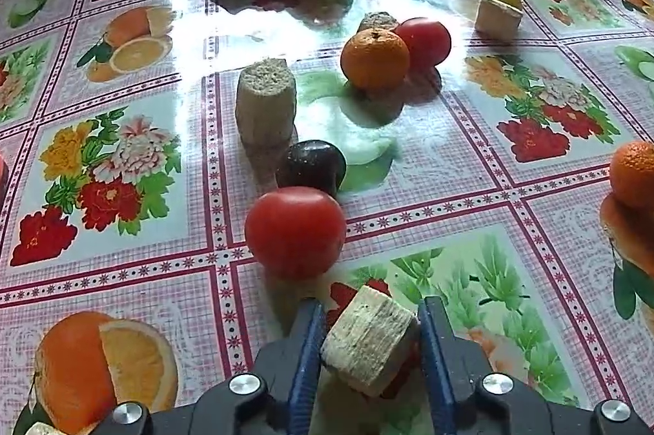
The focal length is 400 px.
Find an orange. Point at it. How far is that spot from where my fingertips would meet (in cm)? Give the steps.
Where the fingertips would meet: pixel (368, 310), depth ≈ 13.1 cm
Orange: pixel (376, 58), depth ≈ 18.8 cm
Forward = object depth − fingertip depth = 18.8 − 13.1 = 5.7 cm
Right of the fingertips ≈ 0.4 cm
Down from the fingertips ≈ -10.8 cm
Total distance = √(forward² + right² + down²) = √(5.7² + 0.4² + (-10.8)²) = 12.2 cm
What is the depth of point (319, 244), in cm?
12.4
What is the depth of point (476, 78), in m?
0.220
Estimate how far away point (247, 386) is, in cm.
7.7
